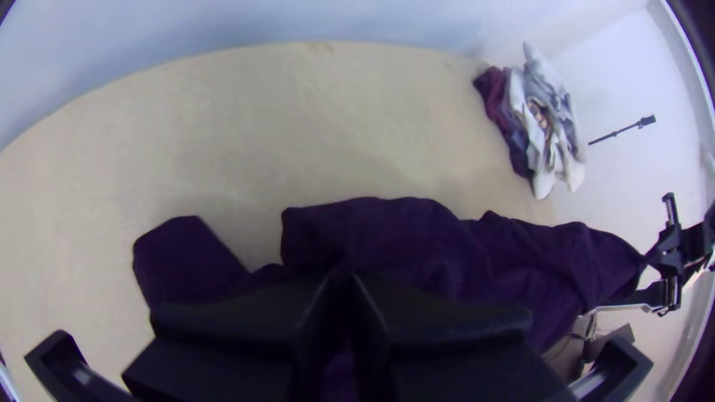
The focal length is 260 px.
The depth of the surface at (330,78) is 12.2 inches.
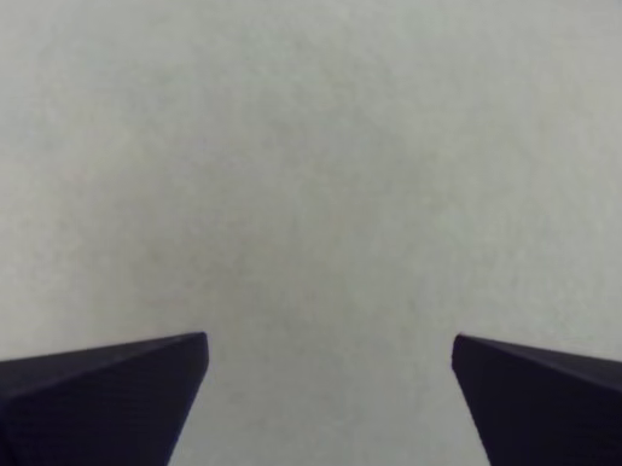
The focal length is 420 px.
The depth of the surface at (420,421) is 8.8 inches.
